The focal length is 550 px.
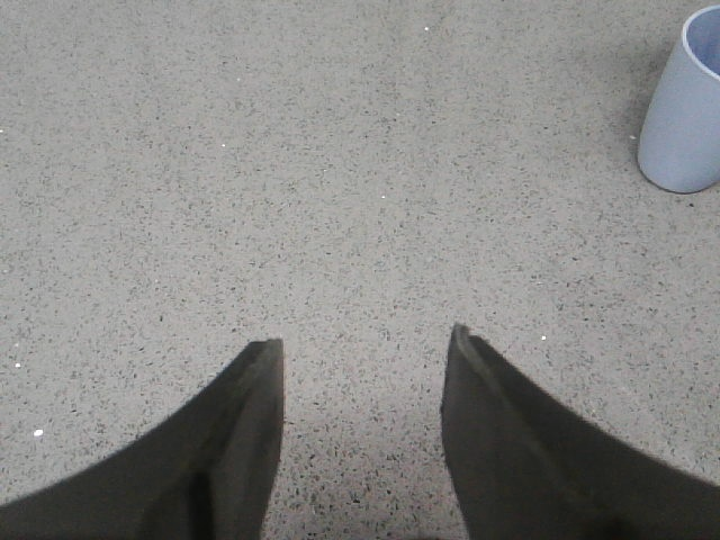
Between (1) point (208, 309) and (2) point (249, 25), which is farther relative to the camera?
(2) point (249, 25)

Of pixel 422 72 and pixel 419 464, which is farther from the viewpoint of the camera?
pixel 422 72

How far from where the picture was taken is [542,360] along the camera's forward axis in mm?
331

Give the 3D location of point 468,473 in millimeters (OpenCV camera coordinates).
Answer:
(19, 41, 101)

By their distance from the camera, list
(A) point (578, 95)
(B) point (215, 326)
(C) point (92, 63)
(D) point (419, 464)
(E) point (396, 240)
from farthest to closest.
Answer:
1. (C) point (92, 63)
2. (A) point (578, 95)
3. (E) point (396, 240)
4. (B) point (215, 326)
5. (D) point (419, 464)

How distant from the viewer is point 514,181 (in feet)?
1.324

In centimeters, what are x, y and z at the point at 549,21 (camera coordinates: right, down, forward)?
(16.9, -20.0, 49.8)

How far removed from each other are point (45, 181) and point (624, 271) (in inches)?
16.52

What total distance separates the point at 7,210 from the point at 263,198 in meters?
0.188

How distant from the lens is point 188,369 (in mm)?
337

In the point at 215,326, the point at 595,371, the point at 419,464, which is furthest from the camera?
the point at 215,326

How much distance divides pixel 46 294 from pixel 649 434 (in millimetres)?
379

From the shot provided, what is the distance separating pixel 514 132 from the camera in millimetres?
429

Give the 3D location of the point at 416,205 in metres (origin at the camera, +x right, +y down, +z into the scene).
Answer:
(0.040, -0.029, 0.396)

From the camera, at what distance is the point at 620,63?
46.5 centimetres

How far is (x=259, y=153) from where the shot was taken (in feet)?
1.404

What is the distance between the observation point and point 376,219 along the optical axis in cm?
39.0

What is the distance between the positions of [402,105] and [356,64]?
0.206 ft

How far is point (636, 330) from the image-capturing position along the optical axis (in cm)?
33.9

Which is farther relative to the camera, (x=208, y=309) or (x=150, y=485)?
(x=208, y=309)

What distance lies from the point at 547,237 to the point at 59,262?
0.334 metres

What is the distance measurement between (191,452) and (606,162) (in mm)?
403

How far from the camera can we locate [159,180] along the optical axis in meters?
0.417
